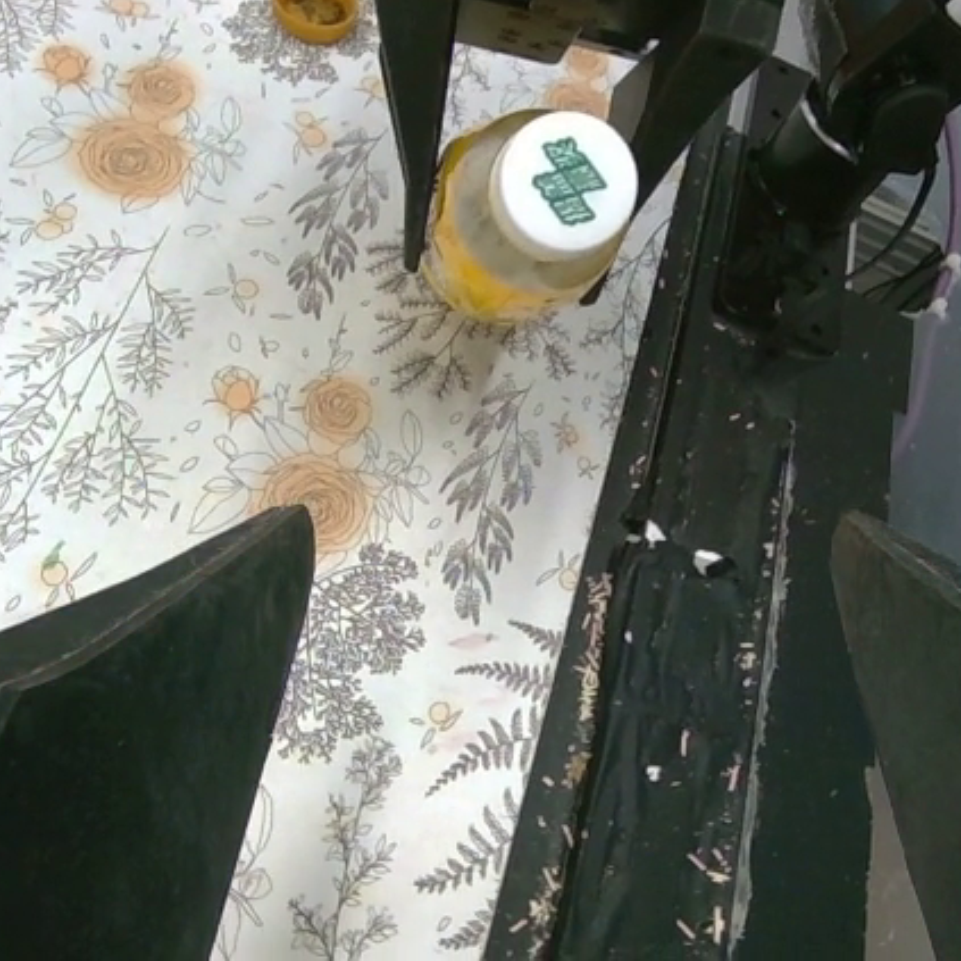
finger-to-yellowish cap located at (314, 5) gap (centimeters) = 39.3
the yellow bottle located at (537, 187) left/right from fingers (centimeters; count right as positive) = -0.8
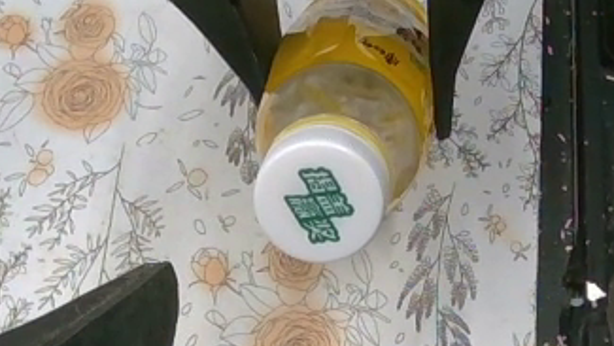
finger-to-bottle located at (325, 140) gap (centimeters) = 3.5
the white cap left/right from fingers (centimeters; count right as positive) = -1.6
